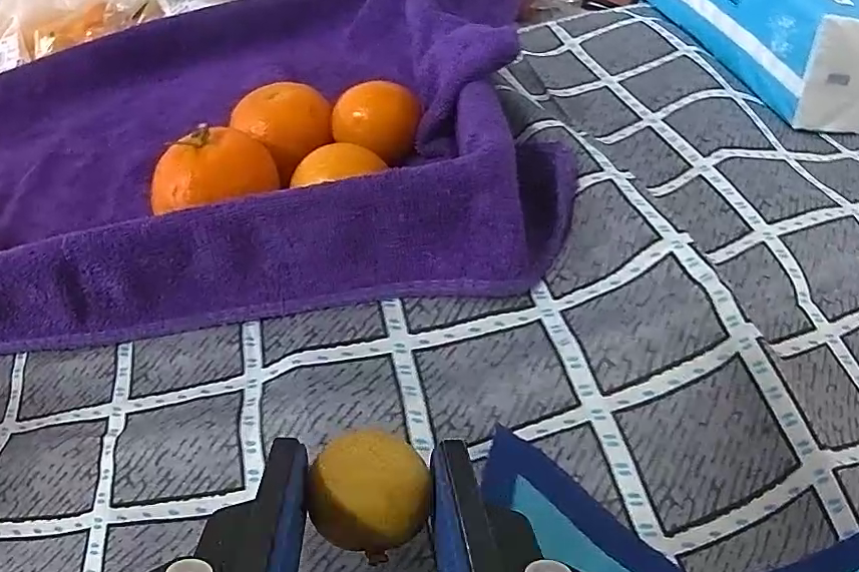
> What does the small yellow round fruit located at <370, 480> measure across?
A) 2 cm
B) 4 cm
A
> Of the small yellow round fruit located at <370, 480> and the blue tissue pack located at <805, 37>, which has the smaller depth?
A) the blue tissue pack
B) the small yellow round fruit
B
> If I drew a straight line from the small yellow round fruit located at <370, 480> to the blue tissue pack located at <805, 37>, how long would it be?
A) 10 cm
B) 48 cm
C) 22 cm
C
